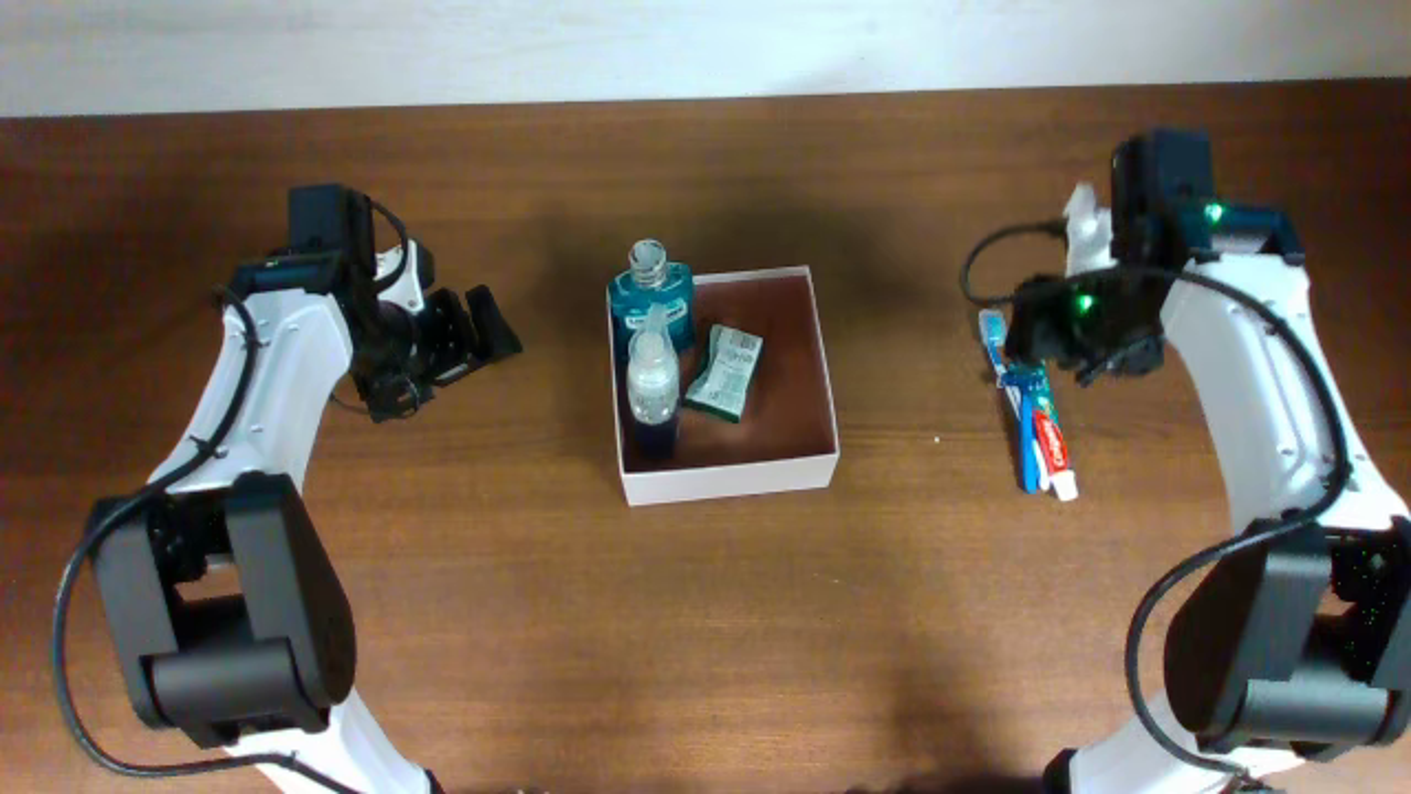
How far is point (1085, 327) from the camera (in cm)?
72.7
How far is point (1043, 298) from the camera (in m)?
0.757
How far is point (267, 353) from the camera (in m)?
0.564
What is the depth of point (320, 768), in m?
0.553
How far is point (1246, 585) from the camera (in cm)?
45.1
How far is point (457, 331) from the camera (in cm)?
79.9
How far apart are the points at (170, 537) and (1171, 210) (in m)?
0.571
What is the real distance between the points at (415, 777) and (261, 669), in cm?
23.1
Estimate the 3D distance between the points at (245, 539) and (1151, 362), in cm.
62.8
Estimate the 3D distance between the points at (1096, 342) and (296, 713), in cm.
57.3
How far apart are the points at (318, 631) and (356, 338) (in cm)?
22.9
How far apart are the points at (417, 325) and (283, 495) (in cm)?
33.5
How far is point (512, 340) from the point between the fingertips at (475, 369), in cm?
5.2
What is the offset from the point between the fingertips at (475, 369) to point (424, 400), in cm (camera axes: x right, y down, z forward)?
-4.3, 2.8, -0.8
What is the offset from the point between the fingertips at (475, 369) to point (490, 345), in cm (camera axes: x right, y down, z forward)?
3.4, -1.7, -9.3
